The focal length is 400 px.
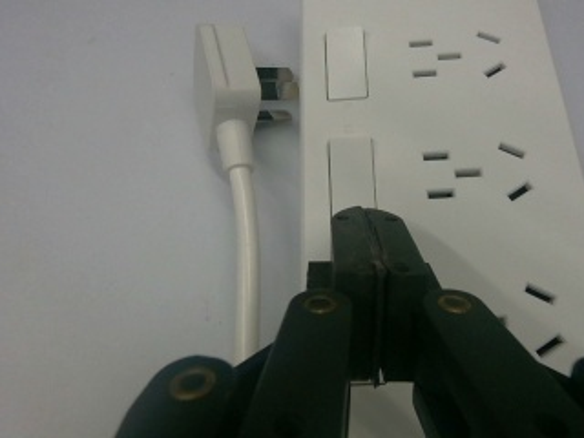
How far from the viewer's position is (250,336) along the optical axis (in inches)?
3.85

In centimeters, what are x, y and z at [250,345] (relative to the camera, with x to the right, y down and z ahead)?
(-1.0, 3.1, 9.7)

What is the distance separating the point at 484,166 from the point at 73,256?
0.150 m

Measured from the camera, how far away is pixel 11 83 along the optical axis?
193 mm

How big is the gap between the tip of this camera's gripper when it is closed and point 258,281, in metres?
0.033

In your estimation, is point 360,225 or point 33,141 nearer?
point 360,225

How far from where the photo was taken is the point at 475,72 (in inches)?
4.95

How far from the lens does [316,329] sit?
64 millimetres

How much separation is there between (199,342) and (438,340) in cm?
9.8

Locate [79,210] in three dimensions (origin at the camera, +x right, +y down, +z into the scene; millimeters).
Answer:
(-83, -3, 164)

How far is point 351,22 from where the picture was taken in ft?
0.462

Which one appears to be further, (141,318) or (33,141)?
(33,141)

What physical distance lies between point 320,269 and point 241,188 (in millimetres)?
55

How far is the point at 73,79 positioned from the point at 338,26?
0.123 meters

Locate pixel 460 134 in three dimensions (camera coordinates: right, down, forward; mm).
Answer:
(53, -27, 120)

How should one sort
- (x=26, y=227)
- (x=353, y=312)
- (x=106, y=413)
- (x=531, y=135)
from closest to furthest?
(x=353, y=312) → (x=531, y=135) → (x=106, y=413) → (x=26, y=227)

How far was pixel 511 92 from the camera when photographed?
121mm

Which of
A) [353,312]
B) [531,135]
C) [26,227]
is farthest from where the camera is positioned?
[26,227]

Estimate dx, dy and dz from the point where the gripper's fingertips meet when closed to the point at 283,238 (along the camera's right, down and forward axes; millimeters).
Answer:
(-22, 1, 34)

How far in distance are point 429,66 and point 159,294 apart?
12.3cm

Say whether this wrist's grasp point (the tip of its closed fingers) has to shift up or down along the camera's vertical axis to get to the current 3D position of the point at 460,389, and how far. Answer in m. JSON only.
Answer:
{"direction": "down", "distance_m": 0.017}

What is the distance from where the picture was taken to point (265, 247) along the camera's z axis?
0.477 ft

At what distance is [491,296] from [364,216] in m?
0.037

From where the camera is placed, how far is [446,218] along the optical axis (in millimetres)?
112

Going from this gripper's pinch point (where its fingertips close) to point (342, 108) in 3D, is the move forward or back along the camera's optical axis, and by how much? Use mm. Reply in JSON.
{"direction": "forward", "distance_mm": 19}

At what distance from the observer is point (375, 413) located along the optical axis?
8.3 cm

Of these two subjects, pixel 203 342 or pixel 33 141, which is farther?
pixel 33 141
